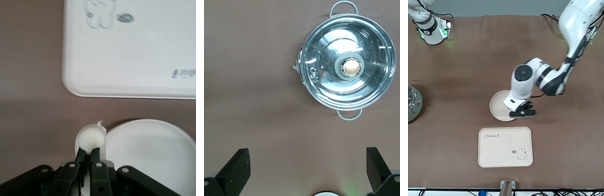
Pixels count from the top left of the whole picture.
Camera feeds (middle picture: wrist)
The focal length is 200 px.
Input: How much lateral travel brings the tool tip in line with the pot at (348, 68)? (in cm) Positive means left.
Output: -7.4
Input: how far ahead along the gripper direction is the pot at (348, 68)
(in cm)
Output: 28.8
